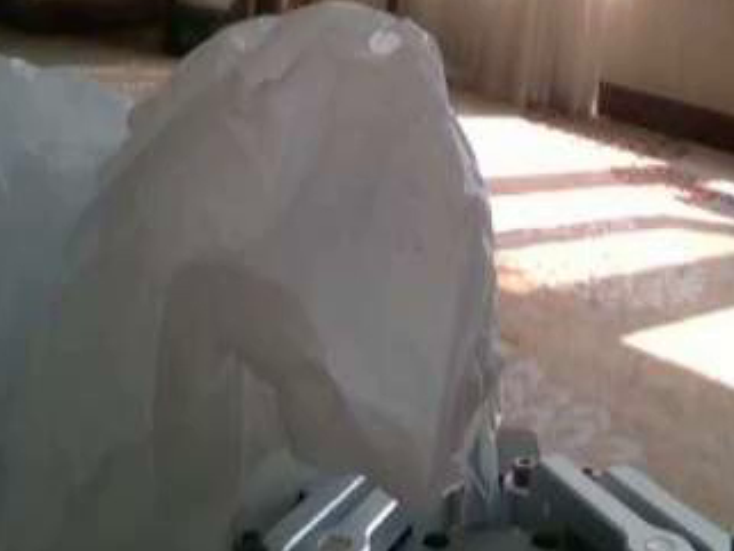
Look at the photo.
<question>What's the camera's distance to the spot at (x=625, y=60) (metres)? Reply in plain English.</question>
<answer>Roughly 2.53 metres from the viewpoint.</answer>
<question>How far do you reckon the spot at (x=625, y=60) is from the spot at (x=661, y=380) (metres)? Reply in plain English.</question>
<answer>It's about 1.65 metres.</answer>
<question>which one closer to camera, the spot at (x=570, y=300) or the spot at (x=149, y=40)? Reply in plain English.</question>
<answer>The spot at (x=570, y=300) is nearer the lens.</answer>
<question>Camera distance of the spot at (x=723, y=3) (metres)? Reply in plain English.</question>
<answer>That's 2.30 metres.</answer>
